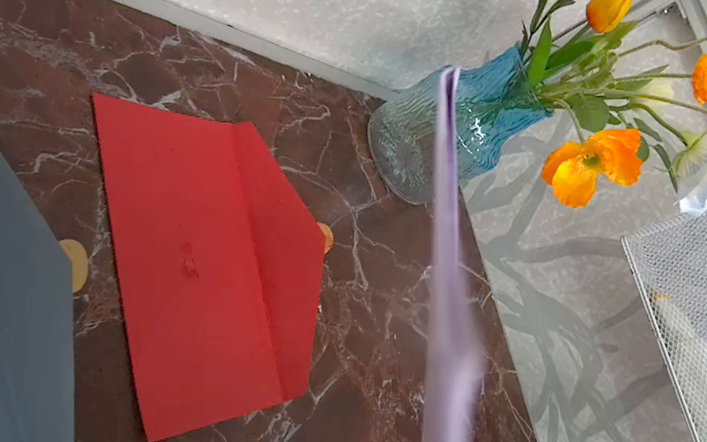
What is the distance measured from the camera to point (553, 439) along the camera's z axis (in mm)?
759

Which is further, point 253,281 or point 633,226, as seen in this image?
point 633,226

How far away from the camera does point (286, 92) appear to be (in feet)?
1.81

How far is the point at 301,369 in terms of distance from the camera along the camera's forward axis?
0.42m

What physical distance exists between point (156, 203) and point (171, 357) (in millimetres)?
102

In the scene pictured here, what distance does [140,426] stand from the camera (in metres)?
0.34

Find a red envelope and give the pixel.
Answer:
[208,268]

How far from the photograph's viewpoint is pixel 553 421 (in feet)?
2.49

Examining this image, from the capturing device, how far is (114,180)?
15.07 inches

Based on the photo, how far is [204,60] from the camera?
48.5 centimetres

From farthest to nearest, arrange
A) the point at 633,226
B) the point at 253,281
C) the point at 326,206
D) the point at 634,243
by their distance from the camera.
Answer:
the point at 633,226, the point at 634,243, the point at 326,206, the point at 253,281

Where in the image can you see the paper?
[451,294]

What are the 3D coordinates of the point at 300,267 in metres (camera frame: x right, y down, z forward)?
(-0.040, 0.036, 0.442)

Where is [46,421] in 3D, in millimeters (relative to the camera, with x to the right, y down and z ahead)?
(-149, 93, 286)

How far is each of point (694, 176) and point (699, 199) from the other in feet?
0.07

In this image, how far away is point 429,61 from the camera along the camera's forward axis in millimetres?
732

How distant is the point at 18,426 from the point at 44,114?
0.584 ft

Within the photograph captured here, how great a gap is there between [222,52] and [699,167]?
0.43m

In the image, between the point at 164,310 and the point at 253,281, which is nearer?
the point at 164,310
